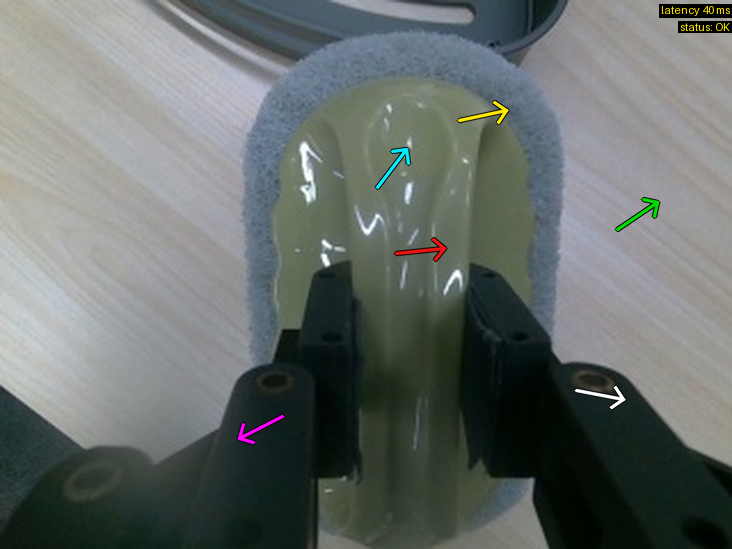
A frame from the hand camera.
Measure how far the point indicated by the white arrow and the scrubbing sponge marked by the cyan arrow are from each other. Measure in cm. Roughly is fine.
5 cm.
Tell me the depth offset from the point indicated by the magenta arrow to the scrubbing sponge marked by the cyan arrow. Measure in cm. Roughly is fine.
3 cm.
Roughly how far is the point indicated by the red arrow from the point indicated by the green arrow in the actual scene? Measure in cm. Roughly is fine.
16 cm.
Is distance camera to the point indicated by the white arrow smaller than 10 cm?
Yes.
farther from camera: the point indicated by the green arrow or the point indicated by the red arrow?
The point indicated by the green arrow.
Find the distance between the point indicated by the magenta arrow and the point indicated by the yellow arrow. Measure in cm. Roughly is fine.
8 cm.
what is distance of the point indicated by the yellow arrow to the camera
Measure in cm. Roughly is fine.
11 cm.
